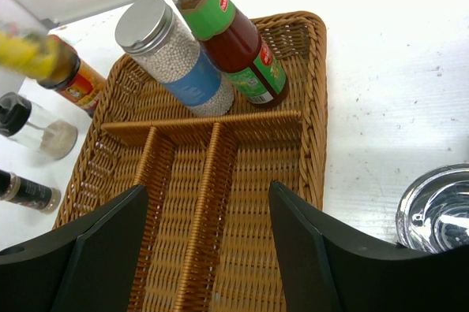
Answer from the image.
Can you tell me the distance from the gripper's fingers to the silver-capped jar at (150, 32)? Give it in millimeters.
172 millimeters.

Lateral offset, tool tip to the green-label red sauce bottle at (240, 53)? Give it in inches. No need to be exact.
Right 1 inch.

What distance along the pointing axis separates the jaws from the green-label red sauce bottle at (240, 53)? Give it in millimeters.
161 millimeters.

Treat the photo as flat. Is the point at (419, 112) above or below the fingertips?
In the photo, the point at (419, 112) is above the fingertips.

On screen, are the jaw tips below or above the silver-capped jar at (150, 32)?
The jaw tips appear below the silver-capped jar at (150, 32) in the picture.

